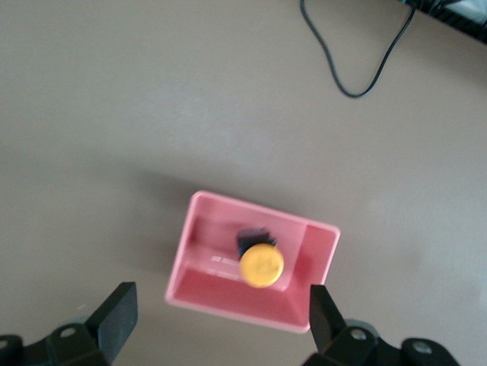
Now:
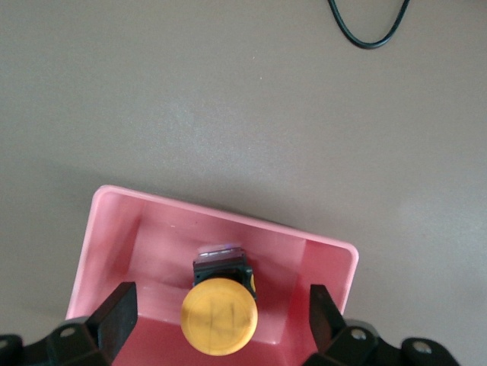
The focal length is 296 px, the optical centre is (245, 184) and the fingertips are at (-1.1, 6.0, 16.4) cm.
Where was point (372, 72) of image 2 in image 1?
[356, 112]
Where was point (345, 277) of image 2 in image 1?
[330, 247]
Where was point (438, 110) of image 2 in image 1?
[398, 140]
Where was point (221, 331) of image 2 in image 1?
[263, 273]
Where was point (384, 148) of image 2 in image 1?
[361, 165]
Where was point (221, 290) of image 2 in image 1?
[263, 251]
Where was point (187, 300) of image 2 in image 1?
[244, 257]
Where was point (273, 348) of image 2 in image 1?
[282, 293]
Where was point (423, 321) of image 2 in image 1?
[379, 278]
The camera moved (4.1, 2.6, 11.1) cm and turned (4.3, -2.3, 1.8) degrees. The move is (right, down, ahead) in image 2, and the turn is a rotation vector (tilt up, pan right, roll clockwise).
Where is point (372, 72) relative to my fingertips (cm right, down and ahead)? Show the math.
Same point in image 1: (356, 112)
Lens distortion: small
With the camera's turn undone = (356, 112) rotated by (-4.3, 2.3, -1.8) degrees = (366, 131)
Shift in y = 131 - 72 = 59 px
Pixels from centre = 131 - 184 = -53 px
Depth = (focal length * move down - pixels from centre * move ahead) / shift = (296 * 2.6 - (-53) * 11.1) / 59 = (769.6 - (-588.3)) / 59 = 1357.9 / 59 = 23.0 cm
Right of the camera = (x - centre x) * depth / focal length = (372 - 245) * 23.0 / 296 = 9.9 cm
Down from the camera = (y - centre y) * depth / focal length = (72 - 184) * 23.0 / 296 = -8.7 cm
From the fingertips = (right, down, depth) - fingertips = (9.9, -8.7, 23.0) - (-1.1, 6.0, 16.4) = (11.0, -14.7, 6.6) cm
Between the fingers? no
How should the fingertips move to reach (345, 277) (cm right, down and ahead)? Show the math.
Same point in image 1: (330, 247)
Lens distortion: small
With the camera's turn undone = (330, 247) rotated by (-4.3, 2.3, -1.8) degrees = (347, 269)
Shift in y = 269 - 277 = -8 px, too small to triangulate
Estimated depth ~ 16.4 cm
Right of the camera = (x - centre x) * depth / focal length = (345 - 245) * 16.4 / 296 = 5.5 cm
Down from the camera = (y - centre y) * depth / focal length = (277 - 184) * 16.4 / 296 = 5.2 cm
From the fingertips = (right, down, depth) - fingertips = (5.5, 5.2, 16.4) - (-1.1, 6.0, 16.4) = (6.6, -0.8, 0.0) cm
Between the fingers? no
